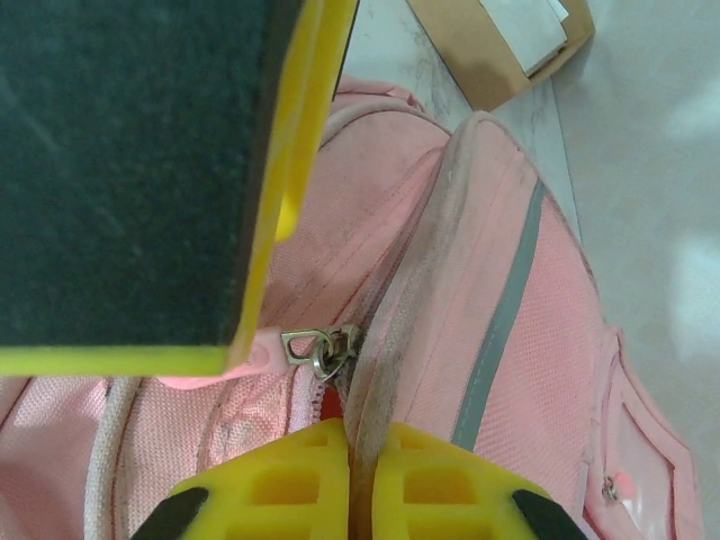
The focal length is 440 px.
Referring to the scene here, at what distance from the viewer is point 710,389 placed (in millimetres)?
377

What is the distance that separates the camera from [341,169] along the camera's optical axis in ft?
0.489

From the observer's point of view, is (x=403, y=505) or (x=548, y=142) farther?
(x=548, y=142)

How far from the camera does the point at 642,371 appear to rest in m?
0.421

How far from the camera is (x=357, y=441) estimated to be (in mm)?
81

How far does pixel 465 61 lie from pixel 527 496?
402 mm

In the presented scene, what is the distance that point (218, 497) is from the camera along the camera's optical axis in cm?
6.2

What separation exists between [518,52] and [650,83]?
0.141 meters

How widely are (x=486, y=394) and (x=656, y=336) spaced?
0.359 metres

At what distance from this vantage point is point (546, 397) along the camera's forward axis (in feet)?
0.588

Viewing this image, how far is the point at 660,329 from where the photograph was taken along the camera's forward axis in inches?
16.20

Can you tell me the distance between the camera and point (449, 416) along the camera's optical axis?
129 mm

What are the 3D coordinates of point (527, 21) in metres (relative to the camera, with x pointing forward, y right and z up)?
(0.457, 0.174, 0.263)

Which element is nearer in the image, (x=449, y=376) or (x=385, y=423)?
(x=385, y=423)

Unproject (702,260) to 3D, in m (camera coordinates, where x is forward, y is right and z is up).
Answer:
(0.390, 0.305, 0.012)

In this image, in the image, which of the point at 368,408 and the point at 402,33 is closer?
the point at 368,408

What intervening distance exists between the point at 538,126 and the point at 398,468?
497mm
